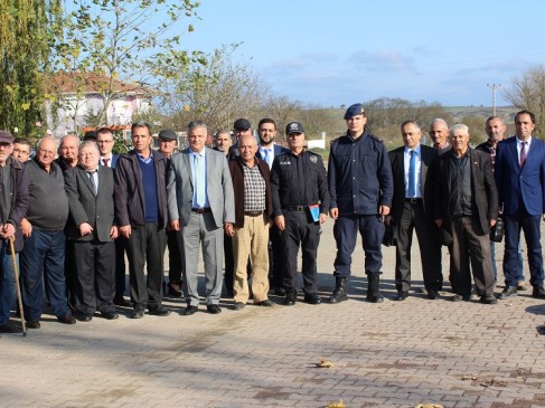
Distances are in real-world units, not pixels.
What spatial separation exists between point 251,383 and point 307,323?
8.42 feet

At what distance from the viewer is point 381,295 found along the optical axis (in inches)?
443

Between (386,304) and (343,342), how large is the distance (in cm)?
218

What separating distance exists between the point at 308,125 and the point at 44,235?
4449 centimetres

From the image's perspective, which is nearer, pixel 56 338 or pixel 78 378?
pixel 78 378

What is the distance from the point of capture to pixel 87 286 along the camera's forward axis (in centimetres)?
1035

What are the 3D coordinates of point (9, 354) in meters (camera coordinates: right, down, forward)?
(-2.49, 1.43, 8.56)

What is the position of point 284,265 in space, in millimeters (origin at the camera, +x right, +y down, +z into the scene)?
(148, 740, 10945)

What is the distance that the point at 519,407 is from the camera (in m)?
6.34

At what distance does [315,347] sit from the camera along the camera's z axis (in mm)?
8529

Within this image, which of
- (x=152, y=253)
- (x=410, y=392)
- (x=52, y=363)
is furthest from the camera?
(x=152, y=253)

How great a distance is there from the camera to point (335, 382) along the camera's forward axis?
7.17 m

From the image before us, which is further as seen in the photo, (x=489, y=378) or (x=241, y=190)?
(x=241, y=190)

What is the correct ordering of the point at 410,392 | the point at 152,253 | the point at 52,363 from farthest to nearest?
the point at 152,253 → the point at 52,363 → the point at 410,392

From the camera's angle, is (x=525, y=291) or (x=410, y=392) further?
(x=525, y=291)

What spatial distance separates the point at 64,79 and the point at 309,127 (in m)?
37.0

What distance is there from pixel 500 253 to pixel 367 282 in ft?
14.3

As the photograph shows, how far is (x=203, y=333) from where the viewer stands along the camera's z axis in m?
9.35

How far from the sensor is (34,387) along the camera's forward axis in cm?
730

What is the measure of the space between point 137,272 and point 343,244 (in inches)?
97.7

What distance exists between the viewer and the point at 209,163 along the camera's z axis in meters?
10.6

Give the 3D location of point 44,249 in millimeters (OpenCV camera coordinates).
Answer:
(-2521, 507, 9984)

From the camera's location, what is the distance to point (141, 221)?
10464mm
